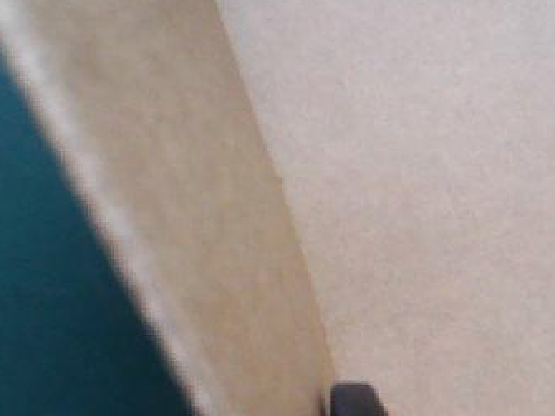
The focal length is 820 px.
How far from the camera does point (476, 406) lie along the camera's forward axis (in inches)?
7.28

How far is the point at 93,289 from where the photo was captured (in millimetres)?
184

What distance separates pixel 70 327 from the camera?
185 mm

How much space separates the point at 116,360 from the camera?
18.6 cm

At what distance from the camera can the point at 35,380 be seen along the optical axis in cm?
18.8

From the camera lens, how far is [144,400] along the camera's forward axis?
0.187m

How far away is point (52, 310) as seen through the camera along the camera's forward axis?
18.5 centimetres

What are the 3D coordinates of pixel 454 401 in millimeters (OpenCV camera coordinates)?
(40, 44, 184)

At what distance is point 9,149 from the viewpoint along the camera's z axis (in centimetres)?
18.1

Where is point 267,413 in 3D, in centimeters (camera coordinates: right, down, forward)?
(-0.1, 2.2, 8.7)

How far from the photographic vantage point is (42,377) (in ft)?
0.616
